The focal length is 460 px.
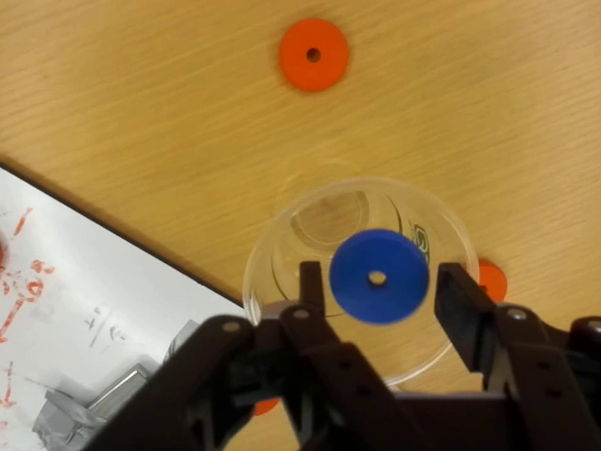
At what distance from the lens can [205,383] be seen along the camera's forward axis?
9.6cm

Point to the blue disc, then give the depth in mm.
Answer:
(379, 297), 161 mm

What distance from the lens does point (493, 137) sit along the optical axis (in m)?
0.28

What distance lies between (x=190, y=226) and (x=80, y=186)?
6.8cm

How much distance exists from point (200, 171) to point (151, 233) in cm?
5.0

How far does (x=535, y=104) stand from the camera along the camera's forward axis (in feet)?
0.89

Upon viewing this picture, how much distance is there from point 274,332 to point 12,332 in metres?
0.25

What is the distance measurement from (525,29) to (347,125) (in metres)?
0.11

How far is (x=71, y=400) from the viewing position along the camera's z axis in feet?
1.00

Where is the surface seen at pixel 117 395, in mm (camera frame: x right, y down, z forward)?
(-120, 112, 300)

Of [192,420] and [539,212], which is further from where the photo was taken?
[539,212]

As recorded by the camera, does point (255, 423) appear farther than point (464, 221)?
Yes

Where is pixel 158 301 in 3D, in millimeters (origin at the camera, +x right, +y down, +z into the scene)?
(-91, 49, 293)

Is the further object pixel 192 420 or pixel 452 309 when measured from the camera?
pixel 452 309

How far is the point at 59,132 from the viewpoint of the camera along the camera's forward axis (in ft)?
0.86

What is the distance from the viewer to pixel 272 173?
275 millimetres

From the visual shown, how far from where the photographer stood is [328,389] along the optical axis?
0.09m

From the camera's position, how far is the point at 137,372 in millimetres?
301
